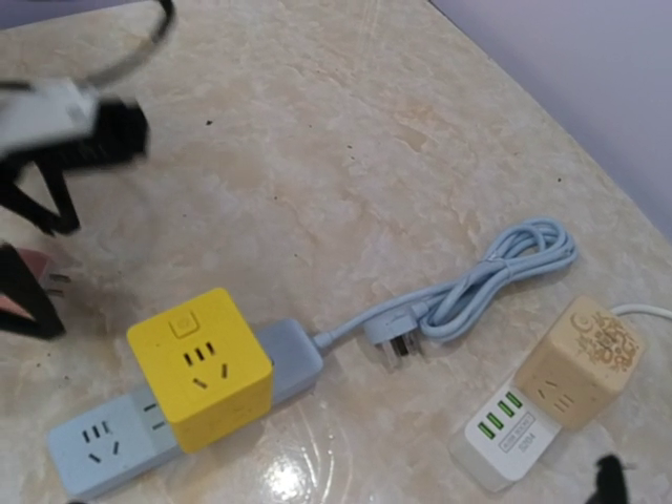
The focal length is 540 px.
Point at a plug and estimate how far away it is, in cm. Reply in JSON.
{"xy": [505, 438], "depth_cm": 32.1}
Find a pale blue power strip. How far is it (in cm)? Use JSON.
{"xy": [122, 438], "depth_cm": 28.9}
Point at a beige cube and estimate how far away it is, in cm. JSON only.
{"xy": [580, 368], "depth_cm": 28.9}
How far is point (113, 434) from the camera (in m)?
0.289
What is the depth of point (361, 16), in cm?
64.9
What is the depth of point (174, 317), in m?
0.273
